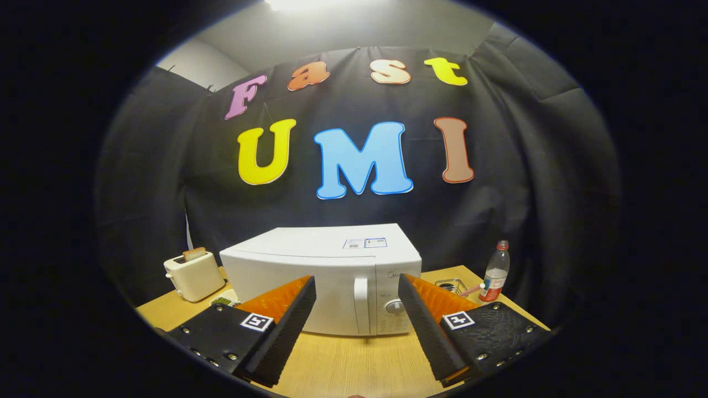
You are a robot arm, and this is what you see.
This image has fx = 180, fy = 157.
1. From the camera, how far is the white microwave seen at (321,271)? Use inches.
10.0
2. Please estimate how far the white microwave seen at (321,271) lies from point (376,192). Use inches.
16.3
3. How far into the scene is point (259,140), counting from the camera? Use inches.
25.7
4. Of point (245,262) and point (329,130), which has the smaller depth?
point (245,262)
5. Please report the distance between the lens and point (376,192). Use inches.
24.2
6. What is the distance between the camera and point (349,222)? Use inches.
24.9
7. Let me know the depth of point (375,85). Use inches.
23.6
